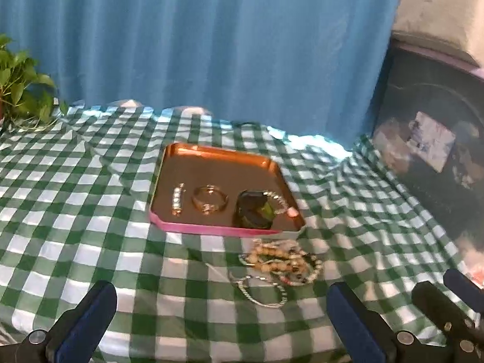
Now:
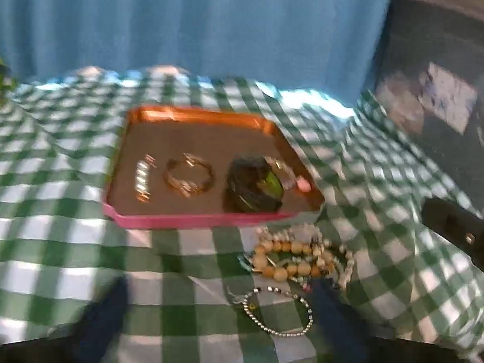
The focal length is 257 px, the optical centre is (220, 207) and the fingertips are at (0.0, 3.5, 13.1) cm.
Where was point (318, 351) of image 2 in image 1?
[286, 319]
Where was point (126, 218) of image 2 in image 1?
[165, 224]
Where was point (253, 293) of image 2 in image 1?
[246, 278]
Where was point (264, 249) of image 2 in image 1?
[257, 252]
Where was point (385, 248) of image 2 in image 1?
[351, 261]
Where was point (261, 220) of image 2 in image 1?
[257, 233]
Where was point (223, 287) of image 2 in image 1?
[227, 272]
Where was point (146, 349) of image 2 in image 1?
[175, 304]
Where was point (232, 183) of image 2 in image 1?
[239, 207]
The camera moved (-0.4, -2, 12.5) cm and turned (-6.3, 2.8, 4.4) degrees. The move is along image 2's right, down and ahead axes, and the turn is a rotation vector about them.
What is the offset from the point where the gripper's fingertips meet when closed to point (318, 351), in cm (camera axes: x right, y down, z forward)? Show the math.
Same point in image 1: (286, 319)
Lens distortion: too large to triangulate
Depth by eye ≈ 17.7 cm
Right of the camera ≈ 8.1 cm
Down from the camera ≈ 12.0 cm
Offset = (right, down, depth) - fingertips = (8.1, 12.0, 17.7) - (0.0, 3.5, 13.1) = (8.1, 8.5, 4.6) cm
Is that point where the fingertips would close? no
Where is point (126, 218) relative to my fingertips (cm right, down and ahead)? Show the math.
Same point in image 1: (165, 224)
Lens distortion: too large to triangulate
Depth by eye ≈ 23.3 cm
Right of the camera ≈ -8.9 cm
Down from the camera ≈ 1.0 cm
Offset = (right, down, depth) - fingertips = (-8.9, 1.0, 23.3) - (0.0, 3.5, 13.1) = (-8.9, -2.5, 10.2) cm
Is that point where the fingertips would close? no
